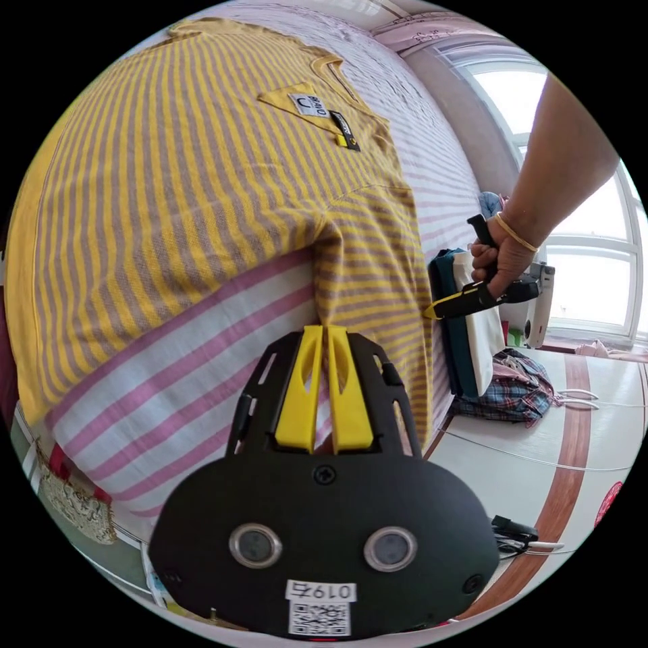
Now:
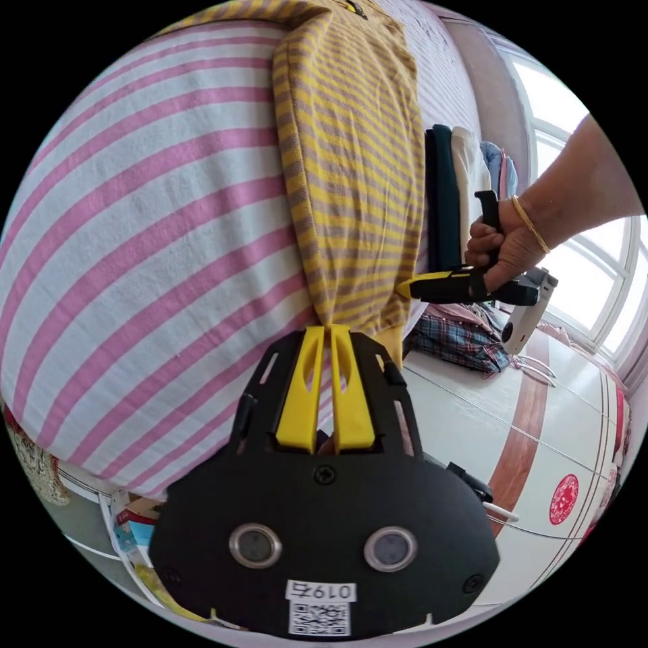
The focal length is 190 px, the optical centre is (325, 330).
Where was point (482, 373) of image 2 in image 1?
[525, 423]
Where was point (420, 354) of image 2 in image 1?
[464, 419]
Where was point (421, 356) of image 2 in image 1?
[465, 420]
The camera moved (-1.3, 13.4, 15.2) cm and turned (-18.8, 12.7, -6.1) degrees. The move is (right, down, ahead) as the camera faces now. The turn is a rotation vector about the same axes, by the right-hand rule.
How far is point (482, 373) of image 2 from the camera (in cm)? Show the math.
Match in image 1: (525, 423)
Lens distortion: too large to triangulate
Depth by eye ≈ 101.6 cm
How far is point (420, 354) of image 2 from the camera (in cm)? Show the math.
Match in image 1: (464, 419)
Lens distortion: too large to triangulate
Depth by eye ≈ 125.3 cm
